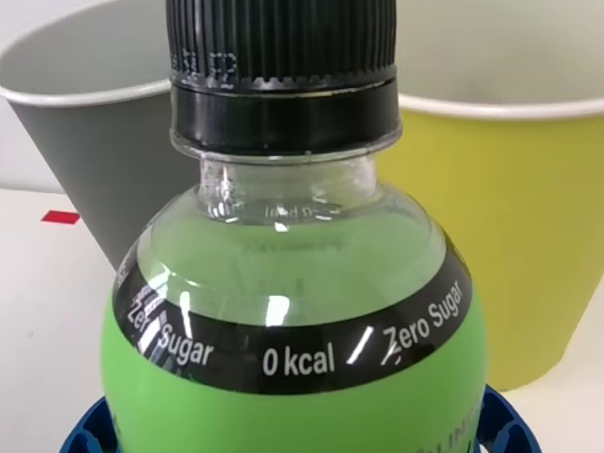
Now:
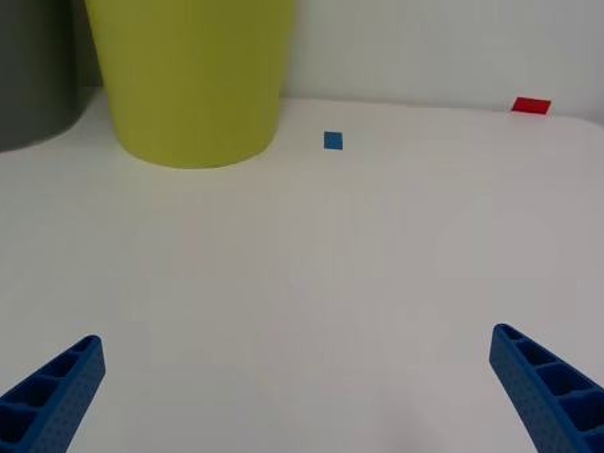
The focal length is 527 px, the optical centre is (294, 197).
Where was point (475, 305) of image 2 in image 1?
out of view
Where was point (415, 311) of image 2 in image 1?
out of view
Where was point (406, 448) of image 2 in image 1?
out of view
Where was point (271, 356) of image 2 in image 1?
out of view
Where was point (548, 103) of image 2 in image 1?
out of view
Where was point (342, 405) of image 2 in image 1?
out of view
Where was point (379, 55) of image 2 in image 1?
out of view
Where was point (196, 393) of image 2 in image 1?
out of view
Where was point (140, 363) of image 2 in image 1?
out of view
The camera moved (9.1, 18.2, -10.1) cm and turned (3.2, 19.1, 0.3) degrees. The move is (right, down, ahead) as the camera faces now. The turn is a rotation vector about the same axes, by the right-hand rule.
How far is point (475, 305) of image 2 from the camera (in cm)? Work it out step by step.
Same point in image 1: out of view, so can't triangulate
Depth ≈ 35.2 cm
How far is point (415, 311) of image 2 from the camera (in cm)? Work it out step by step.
Same point in image 1: out of view, so can't triangulate
Depth ≈ 34.4 cm
